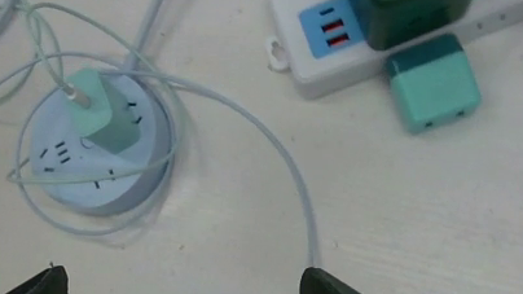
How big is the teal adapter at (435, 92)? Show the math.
Actual size ≈ 4.7 cm
Edges: (418, 45), (446, 121)
Apparent size = √((446 − 418)² + (121 − 45)²) = 81 px
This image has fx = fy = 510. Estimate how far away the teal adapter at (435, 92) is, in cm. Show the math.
Depth = focal length × actual size / apparent size = 510 × 4.7 / 81 = 29.6 cm
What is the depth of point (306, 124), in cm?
33.4
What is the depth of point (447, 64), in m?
0.286
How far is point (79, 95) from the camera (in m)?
0.297
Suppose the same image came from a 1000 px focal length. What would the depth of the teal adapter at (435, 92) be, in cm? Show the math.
Depth = focal length × actual size / apparent size = 1000 × 4.7 / 81 = 58.0 cm
